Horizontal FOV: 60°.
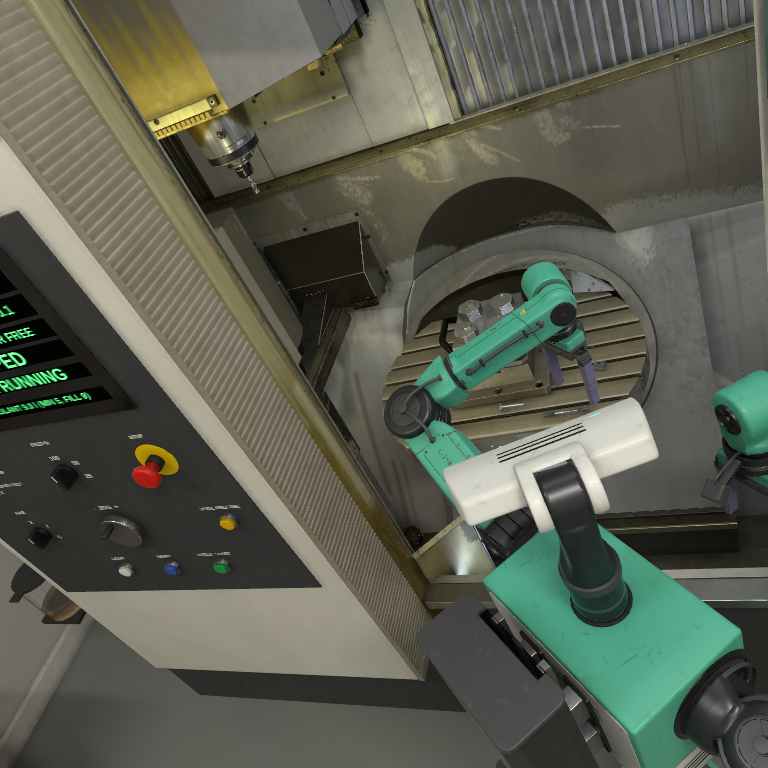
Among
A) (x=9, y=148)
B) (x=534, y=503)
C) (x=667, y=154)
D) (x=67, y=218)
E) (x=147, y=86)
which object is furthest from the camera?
(x=667, y=154)

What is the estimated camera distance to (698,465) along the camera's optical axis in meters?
1.636

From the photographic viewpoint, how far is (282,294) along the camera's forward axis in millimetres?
1763

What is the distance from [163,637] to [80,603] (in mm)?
206

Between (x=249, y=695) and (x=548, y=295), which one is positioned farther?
(x=249, y=695)

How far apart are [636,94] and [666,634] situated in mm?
1238

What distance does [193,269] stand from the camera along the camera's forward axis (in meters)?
0.922

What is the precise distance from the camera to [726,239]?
1.639 meters

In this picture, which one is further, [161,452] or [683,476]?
[683,476]

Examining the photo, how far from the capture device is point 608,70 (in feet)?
4.902

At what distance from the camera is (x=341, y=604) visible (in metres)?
1.260

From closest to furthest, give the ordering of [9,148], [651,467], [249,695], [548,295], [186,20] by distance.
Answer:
1. [9,148]
2. [548,295]
3. [186,20]
4. [651,467]
5. [249,695]

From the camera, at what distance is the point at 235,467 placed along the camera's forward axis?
1.021 metres

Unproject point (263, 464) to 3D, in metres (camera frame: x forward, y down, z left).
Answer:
(1.004, 0.122, 0.183)

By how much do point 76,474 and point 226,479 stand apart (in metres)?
0.283

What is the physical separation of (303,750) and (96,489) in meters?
1.338

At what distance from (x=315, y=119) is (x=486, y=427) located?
0.911m

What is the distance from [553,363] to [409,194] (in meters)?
0.773

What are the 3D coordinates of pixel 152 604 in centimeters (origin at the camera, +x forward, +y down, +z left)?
(145.2, 48.3, 50.7)

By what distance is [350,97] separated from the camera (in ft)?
5.458

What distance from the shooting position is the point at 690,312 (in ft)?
5.420

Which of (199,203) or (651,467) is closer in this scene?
(651,467)

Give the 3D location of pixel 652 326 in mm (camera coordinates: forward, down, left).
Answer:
(1672, -145, -678)
